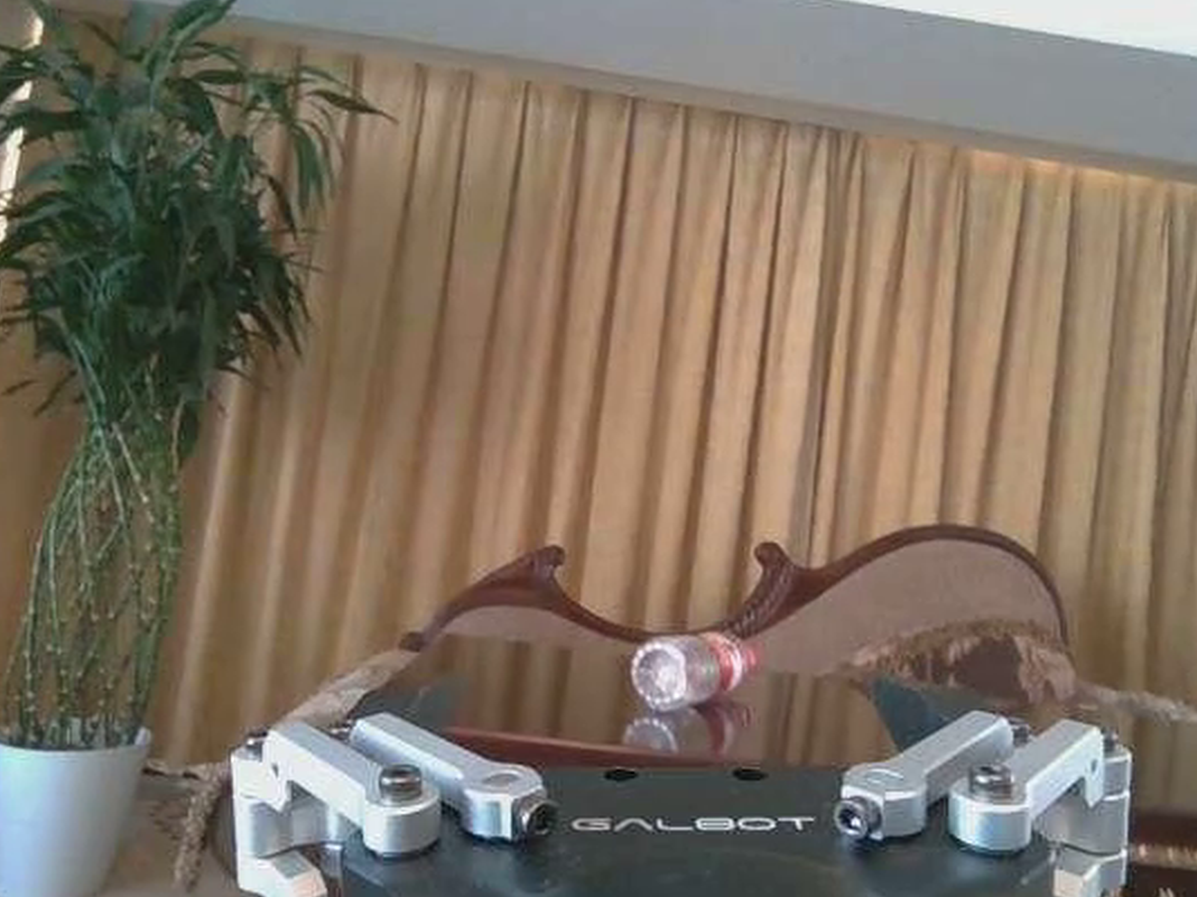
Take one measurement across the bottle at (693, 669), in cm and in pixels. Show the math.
Physical size ~ 5.8 cm
Opposite edges: (689, 636), (697, 703)
Size in the image = sqrt((697 - 689)**2 + (703 - 636)**2) = 67 px
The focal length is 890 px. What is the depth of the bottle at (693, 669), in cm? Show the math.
Distance = focal length * physical size / size in the image = 890 * 5.8 / 67 = 77.0 cm
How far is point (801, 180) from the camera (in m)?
2.850
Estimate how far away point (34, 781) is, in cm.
186.6
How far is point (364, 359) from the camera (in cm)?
275.7
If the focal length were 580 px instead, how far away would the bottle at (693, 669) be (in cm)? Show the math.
Distance = focal length * physical size / size in the image = 580 * 5.8 / 67 = 50.2 cm
